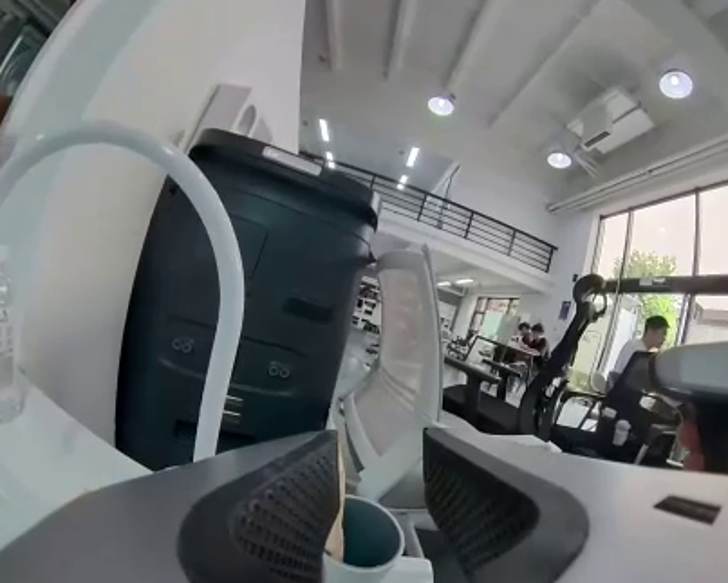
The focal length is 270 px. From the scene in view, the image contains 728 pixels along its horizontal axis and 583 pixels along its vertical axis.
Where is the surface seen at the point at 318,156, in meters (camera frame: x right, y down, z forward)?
(-1.043, -3.070, 5.816)

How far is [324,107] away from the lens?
526.3 cm

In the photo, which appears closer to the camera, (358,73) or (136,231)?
(136,231)

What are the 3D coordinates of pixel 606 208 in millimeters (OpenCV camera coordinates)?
(5034, -1796, 4390)

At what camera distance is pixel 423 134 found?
5.349 m

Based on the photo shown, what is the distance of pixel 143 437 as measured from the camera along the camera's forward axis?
507 mm

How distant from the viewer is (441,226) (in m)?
5.697

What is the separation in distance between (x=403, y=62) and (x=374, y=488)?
638.5cm

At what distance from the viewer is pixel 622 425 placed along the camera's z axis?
91.9 cm

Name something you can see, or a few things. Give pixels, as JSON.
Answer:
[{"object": "tan toothbrush", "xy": [338, 536]}]

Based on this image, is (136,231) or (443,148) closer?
(136,231)

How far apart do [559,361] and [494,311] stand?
206.95 inches

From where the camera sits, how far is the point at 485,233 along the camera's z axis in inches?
219.50

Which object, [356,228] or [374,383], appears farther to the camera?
[374,383]

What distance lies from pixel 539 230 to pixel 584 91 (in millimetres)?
3063

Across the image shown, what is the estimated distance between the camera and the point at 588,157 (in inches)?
162.53

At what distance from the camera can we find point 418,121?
17.068 ft

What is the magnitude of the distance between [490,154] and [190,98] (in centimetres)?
638.0
